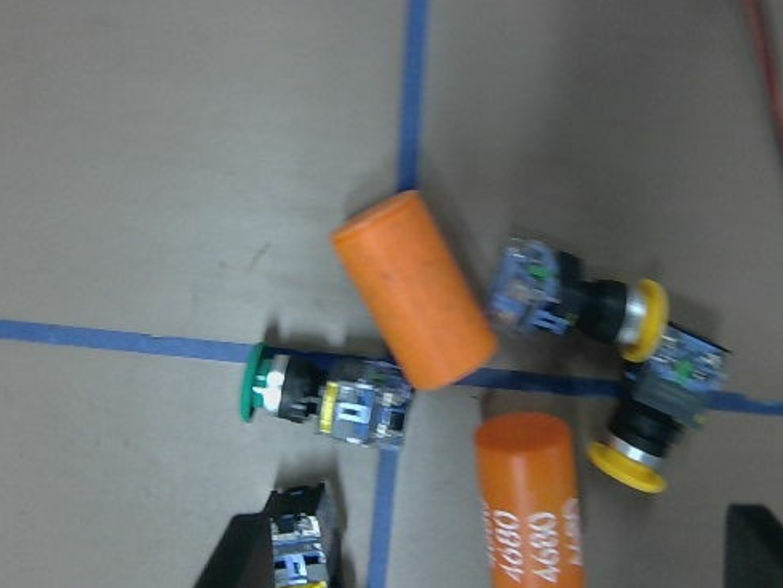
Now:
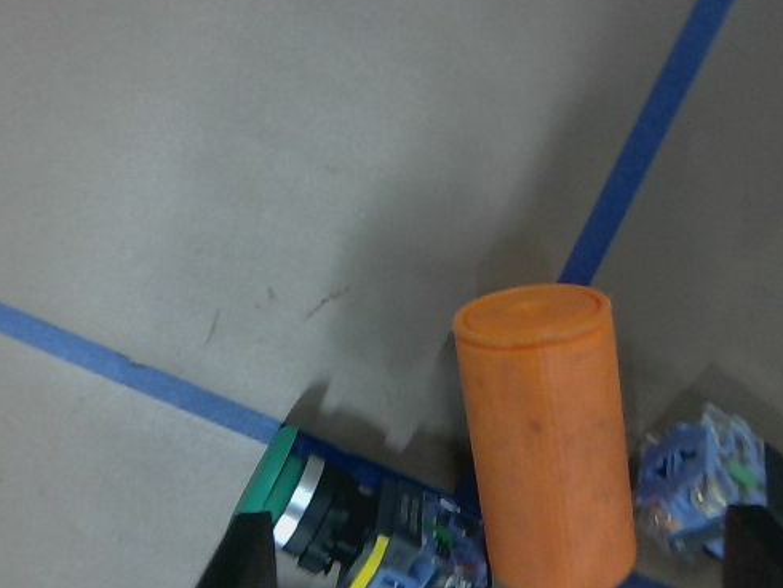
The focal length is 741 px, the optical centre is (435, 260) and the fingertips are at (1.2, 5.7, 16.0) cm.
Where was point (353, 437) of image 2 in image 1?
[307, 341]
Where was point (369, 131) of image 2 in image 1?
[246, 141]
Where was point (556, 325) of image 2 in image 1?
[378, 211]
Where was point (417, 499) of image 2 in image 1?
[359, 364]
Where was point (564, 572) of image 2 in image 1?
[442, 363]
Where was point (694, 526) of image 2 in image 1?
[519, 312]
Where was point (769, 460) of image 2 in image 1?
[562, 260]
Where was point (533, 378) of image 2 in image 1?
[373, 246]
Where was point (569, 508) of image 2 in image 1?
[427, 320]
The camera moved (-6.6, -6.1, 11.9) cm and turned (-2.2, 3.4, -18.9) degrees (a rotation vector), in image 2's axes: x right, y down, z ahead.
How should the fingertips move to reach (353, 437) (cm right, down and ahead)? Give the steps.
Match in image 1: (307, 341)
Lens distortion: small
With the camera's turn undone = (307, 341) rotated by (2.2, -3.4, 18.9) degrees = (247, 260)
Disparity in y = 260 − 437 = -177 px
Pixels from centre = 260 − 260 = 0 px
Depth = (focal length × move down − pixels from centre × move ahead) ÷ disparity = (741 × (-6.1) − 0 × 11.9) ÷ (-177) = (-4520.1 − 0) ÷ (-177) = -4520.1 ÷ (-177) = 25.5 cm
Right of the camera = (x − centre x) × depth ÷ focal length = (353 − 435) × 25.5 ÷ 741 = -2.8 cm
Down from the camera = (y − centre y) × depth ÷ focal length = (437 − 260) × 25.5 ÷ 741 = 6.1 cm
Offset = (right, down, depth) − fingertips = (-2.8, 6.1, 25.5) − (1.2, 5.7, 16.0) = (-4.0, 0.4, 9.5) cm
Is that point where the fingertips would close? no
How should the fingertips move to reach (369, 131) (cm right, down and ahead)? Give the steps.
Match in image 1: (246, 141)
Lens distortion: small
With the camera's turn undone = (246, 141) rotated by (2.2, -3.4, 18.9) degrees = (252, 46)
Disparity in x = 252 − 369 = -117 px
Pixels from centre = 252 − 435 = -183 px
Depth = (focal length × move right − pixels from centre × move ahead) ÷ disparity = (741 × (-6.6) − (-183) × 11.9) ÷ (-117) = (-4890.6 − (-2177.7)) ÷ (-117) = -2712.9 ÷ (-117) = 23.2 cm
Right of the camera = (x − centre x) × depth ÷ focal length = (369 − 435) × 23.2 ÷ 741 = -2.1 cm
Down from the camera = (y − centre y) × depth ÷ focal length = (131 − 260) × 23.2 ÷ 741 = -4.0 cm
Offset = (right, down, depth) − fingertips = (-2.1, -4.0, 23.2) − (1.2, 5.7, 16.0) = (-3.3, -9.7, 7.2) cm
Is that point where the fingertips would close? no
